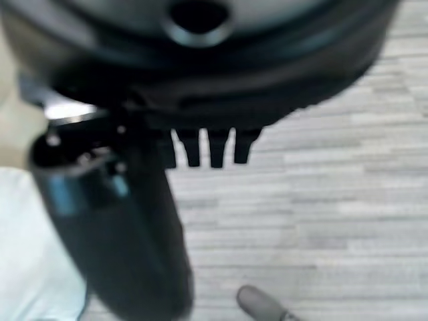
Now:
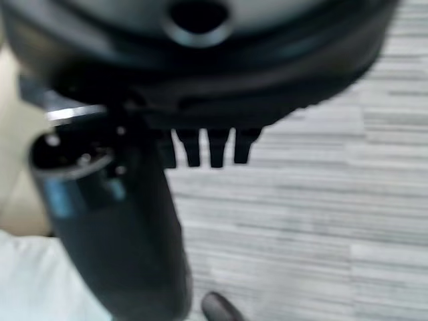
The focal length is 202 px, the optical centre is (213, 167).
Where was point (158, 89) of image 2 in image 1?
on the gripper
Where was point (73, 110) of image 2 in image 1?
moved
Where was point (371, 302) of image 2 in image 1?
[293, 190]
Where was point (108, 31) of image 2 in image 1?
on the gripper
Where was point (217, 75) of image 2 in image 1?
on the gripper
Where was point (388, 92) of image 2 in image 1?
hidden
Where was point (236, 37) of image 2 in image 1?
on the gripper
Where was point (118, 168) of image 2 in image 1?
on the gripper
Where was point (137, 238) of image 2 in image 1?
on the gripper
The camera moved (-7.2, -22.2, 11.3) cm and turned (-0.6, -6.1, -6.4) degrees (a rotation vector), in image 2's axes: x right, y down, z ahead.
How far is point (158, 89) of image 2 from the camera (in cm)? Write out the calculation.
Same point in image 1: it moves with the camera, so can't triangulate
Depth ≈ 5.7 cm
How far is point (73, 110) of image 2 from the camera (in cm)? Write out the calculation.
Same point in image 1: it moved, so can't triangulate
Depth ≈ 6.2 cm
